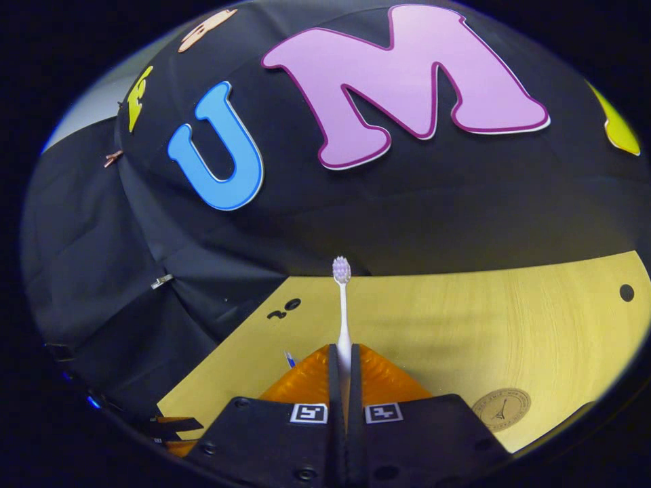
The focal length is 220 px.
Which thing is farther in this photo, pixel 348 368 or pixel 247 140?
pixel 247 140

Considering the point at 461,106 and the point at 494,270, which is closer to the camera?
the point at 461,106

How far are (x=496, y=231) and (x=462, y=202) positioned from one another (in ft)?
0.310

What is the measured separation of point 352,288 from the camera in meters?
0.561

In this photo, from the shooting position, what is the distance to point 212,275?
0.771 meters

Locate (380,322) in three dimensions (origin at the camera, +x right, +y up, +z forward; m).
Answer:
(0.111, -0.184, 0.412)

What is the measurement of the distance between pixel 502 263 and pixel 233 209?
0.632 meters

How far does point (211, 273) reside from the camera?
30.22 inches

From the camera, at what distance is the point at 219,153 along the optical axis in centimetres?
40.1

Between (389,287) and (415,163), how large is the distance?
13.22 inches

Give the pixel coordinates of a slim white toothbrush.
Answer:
[342,313]

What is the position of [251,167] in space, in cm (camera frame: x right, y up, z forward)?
(-14.9, 17.5, 40.0)

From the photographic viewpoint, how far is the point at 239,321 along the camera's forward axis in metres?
0.846

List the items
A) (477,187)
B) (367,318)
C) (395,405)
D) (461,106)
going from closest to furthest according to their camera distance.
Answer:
(395,405), (461,106), (477,187), (367,318)

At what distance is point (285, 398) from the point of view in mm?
71

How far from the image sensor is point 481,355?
0.229 metres

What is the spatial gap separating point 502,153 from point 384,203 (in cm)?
22.9

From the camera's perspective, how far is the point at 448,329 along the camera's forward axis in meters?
0.313
